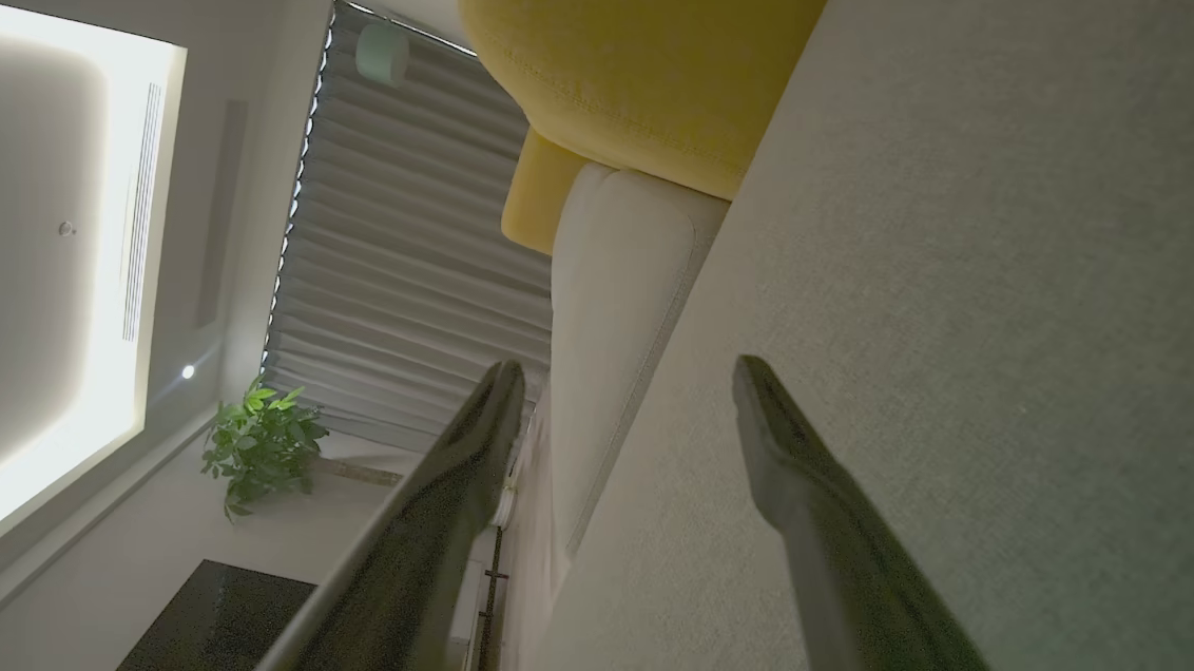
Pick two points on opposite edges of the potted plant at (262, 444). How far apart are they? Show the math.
Real span ≈ 64.6 cm
Opposite edges: (244, 395), (279, 490)
Apparent span = sqrt((279 - 244)^2 + (490 - 395)^2) = 101 px
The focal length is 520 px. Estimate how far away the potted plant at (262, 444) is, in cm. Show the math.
Depth = focal length * real span / apparent span = 520 * 64.6 / 101 = 332.6 cm
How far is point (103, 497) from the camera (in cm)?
282.4
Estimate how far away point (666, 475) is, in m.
0.347
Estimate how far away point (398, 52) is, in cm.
290.4
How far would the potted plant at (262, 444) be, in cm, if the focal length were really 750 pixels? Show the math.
Depth = focal length * real span / apparent span = 750 * 64.6 / 101 = 479.7 cm
